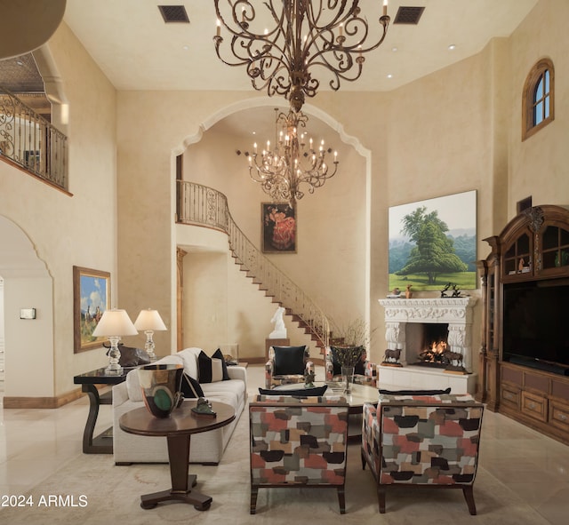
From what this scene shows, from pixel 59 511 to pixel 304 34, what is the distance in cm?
770

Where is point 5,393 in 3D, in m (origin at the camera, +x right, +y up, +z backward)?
(-4.10, -1.92, -6.96)

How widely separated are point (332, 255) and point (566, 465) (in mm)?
9031

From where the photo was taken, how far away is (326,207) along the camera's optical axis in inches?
529

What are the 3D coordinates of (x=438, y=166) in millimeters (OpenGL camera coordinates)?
(2903, 1807, -8898)

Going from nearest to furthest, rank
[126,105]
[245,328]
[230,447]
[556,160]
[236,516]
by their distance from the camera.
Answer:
1. [236,516]
2. [230,447]
3. [556,160]
4. [126,105]
5. [245,328]

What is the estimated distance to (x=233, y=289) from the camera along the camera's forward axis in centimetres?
1223

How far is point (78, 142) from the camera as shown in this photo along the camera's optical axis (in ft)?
26.1

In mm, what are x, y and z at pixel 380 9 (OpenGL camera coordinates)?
(1487, 3942, -7355)

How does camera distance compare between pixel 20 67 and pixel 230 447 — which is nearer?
pixel 230 447

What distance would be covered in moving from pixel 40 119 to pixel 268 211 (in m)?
7.74

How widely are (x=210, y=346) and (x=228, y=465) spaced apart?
7858mm

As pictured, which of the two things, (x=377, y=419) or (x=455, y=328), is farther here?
(x=455, y=328)

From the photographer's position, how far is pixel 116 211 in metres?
9.56

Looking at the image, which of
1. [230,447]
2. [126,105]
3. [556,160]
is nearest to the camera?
[230,447]

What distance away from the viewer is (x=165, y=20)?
762 cm

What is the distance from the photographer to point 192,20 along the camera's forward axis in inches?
300

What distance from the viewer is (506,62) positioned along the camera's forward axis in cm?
795

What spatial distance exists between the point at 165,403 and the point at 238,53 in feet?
23.9

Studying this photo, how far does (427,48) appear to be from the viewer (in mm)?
8328

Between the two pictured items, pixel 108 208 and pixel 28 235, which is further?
pixel 108 208

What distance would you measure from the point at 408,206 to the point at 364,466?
19.5ft

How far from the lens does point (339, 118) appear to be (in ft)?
32.2
